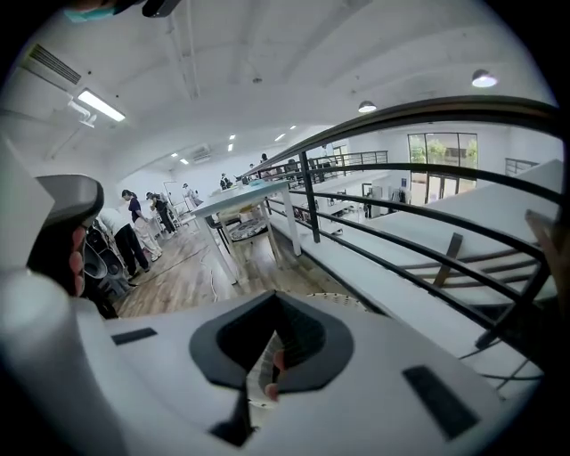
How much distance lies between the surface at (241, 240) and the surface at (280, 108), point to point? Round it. Around 3.9 m
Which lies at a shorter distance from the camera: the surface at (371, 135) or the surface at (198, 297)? The surface at (198, 297)
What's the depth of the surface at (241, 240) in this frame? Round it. Around 1.0 m
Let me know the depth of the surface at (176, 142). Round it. Around 2.4 m
